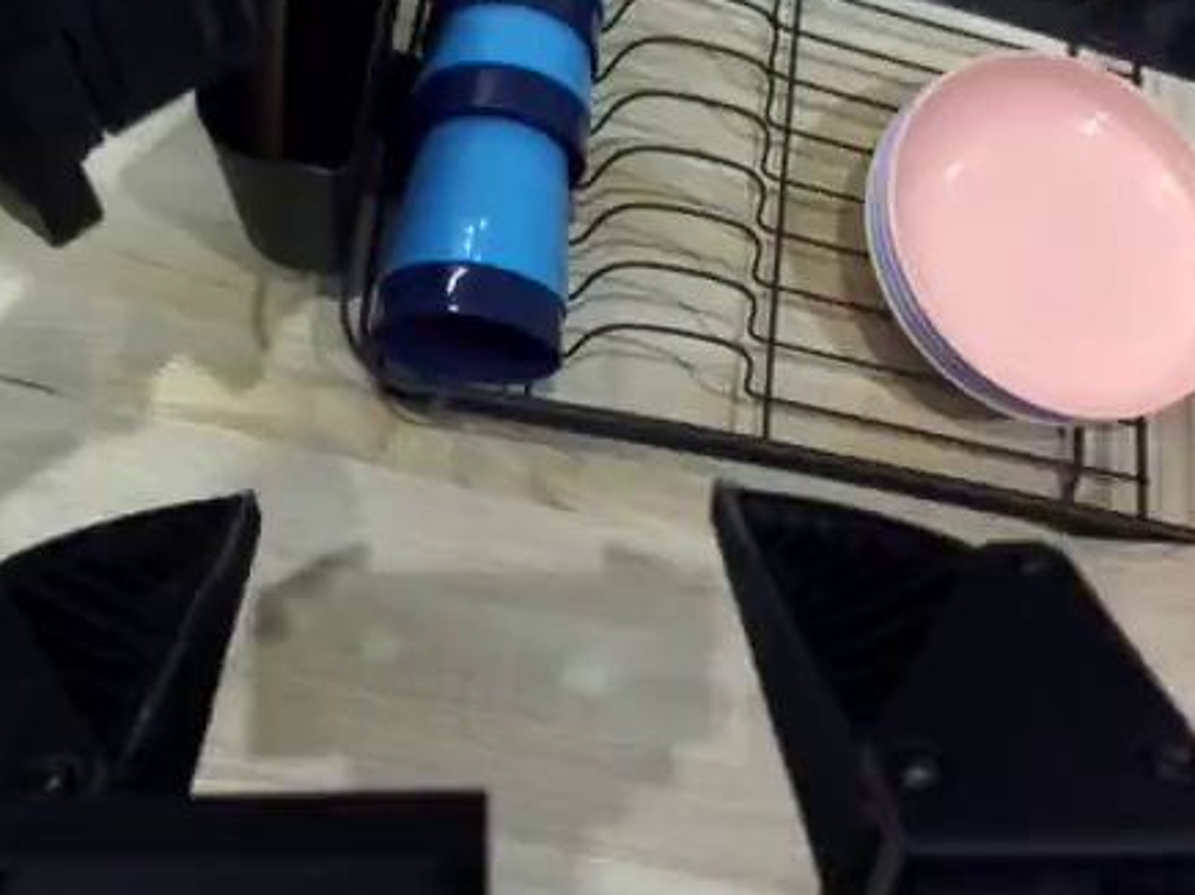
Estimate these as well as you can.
the blue cup at (473,284) max extent:
10.4 cm
